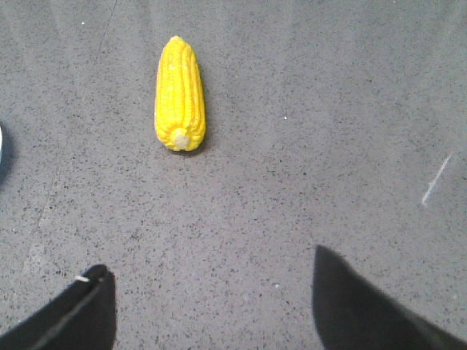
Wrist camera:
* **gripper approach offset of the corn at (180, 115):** 27 cm
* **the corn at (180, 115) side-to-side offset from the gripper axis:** left by 3 cm
